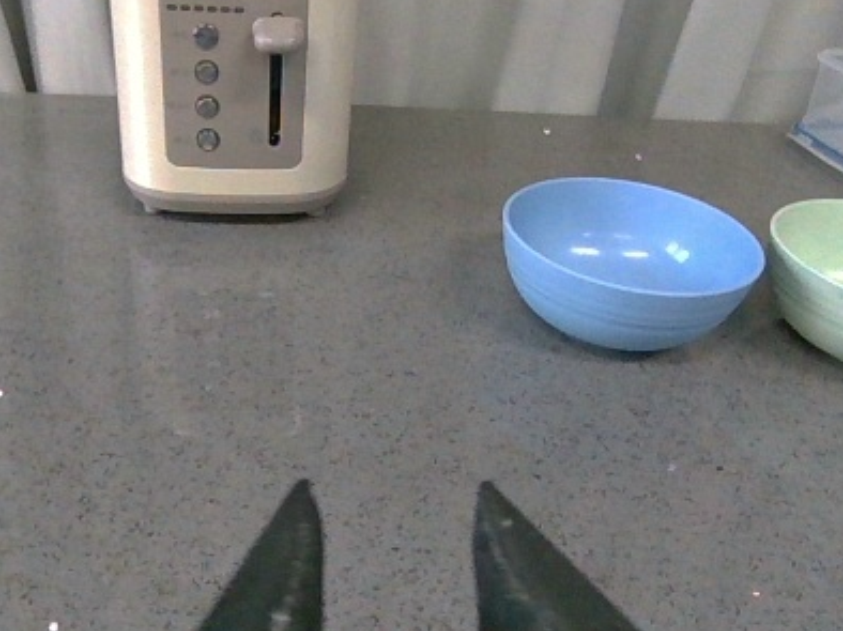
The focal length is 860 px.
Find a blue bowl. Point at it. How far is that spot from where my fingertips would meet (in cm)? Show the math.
Where the fingertips would meet: at (380, 511), depth ~ 10.2 cm
Blue bowl: at (632, 266), depth ~ 50.7 cm
Ahead = object depth - fingertip depth = 50.7 - 10.2 = 40.5 cm
Right of the fingertips ~ 18.5 cm
Down from the fingertips ~ -6.0 cm
Distance = sqrt(ahead**2 + right**2 + down**2) = sqrt(40.5**2 + 18.5**2 + (-6.0)**2) = 44.9 cm
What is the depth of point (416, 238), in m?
0.57
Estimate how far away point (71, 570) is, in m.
0.32
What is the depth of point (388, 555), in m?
0.33
